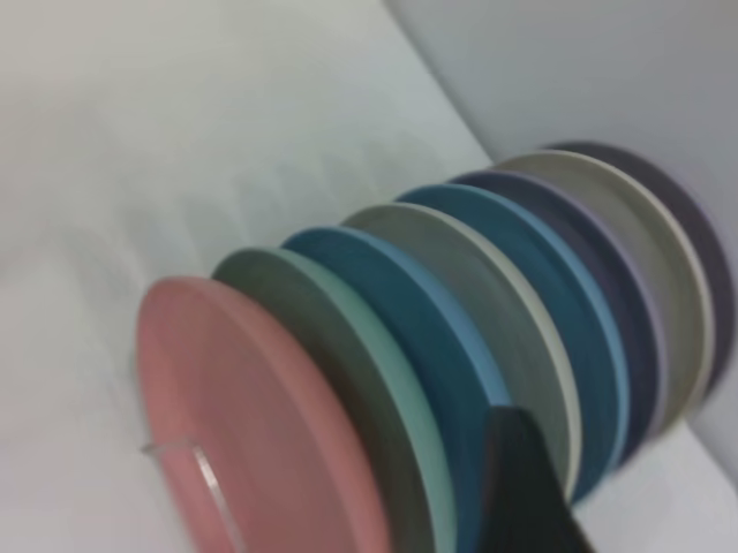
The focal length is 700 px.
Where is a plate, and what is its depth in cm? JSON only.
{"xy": [509, 313], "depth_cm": 28.8}
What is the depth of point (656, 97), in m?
0.452
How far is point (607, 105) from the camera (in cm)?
48.3
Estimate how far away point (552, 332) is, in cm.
29.2
